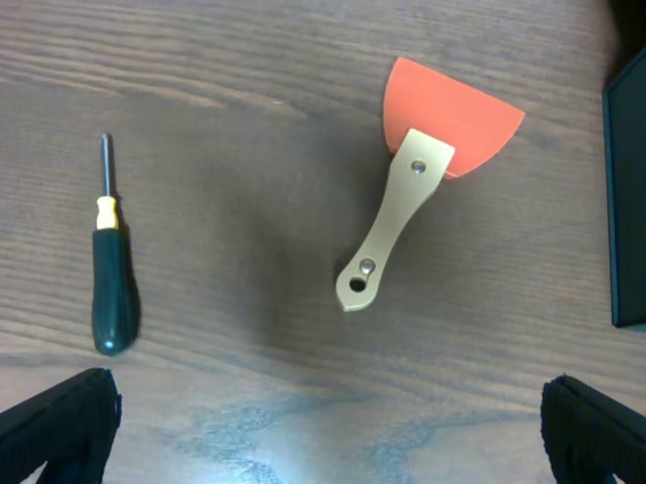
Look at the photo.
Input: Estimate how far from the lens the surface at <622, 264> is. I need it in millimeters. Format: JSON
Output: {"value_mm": 273}
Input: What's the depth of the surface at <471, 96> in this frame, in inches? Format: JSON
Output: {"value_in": 12.1}
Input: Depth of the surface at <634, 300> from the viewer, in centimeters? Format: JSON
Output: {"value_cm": 25.7}
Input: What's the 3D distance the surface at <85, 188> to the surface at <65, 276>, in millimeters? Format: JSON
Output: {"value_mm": 61}
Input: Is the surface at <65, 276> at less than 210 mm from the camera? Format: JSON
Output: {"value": false}
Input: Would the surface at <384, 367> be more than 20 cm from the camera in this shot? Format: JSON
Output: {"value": true}
